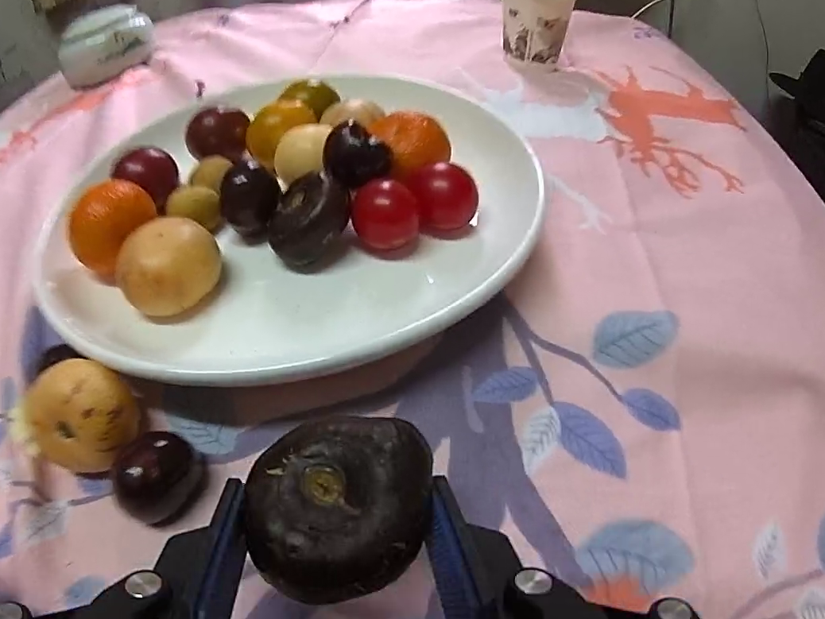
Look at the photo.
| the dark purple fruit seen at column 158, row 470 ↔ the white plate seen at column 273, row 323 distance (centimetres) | 7.9 |
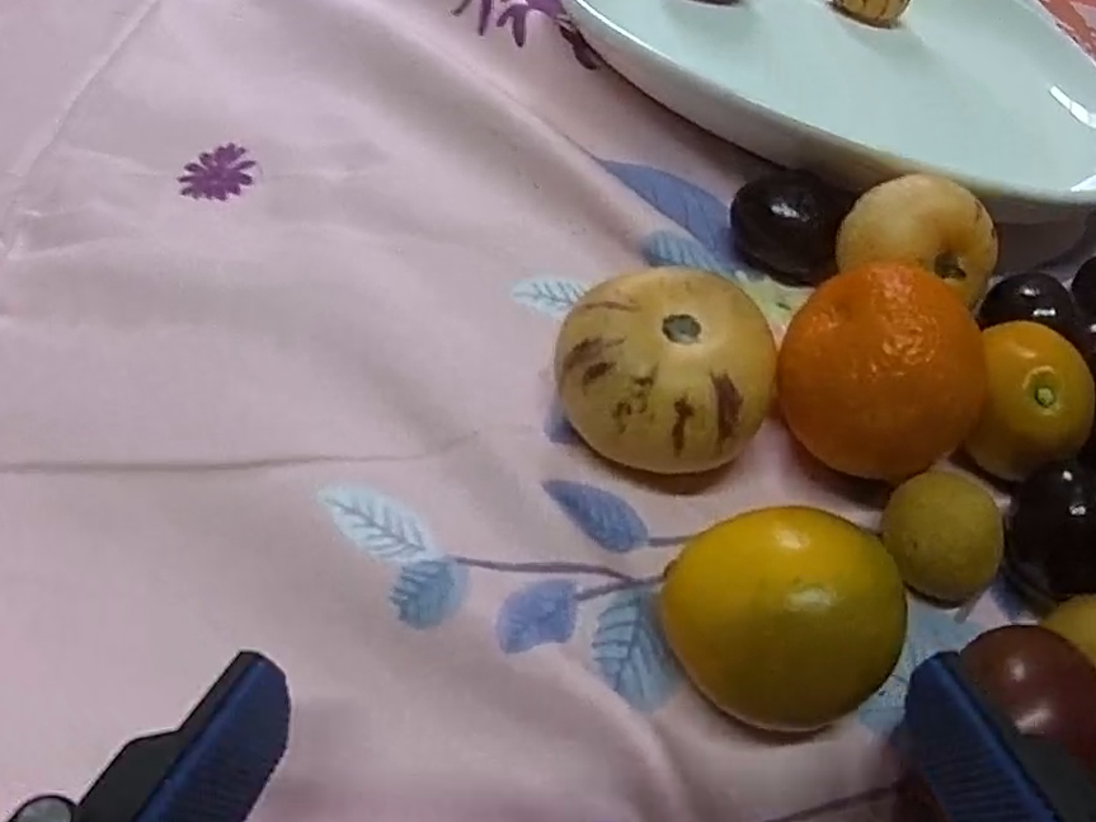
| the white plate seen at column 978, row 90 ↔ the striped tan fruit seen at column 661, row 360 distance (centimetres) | 25.4 |
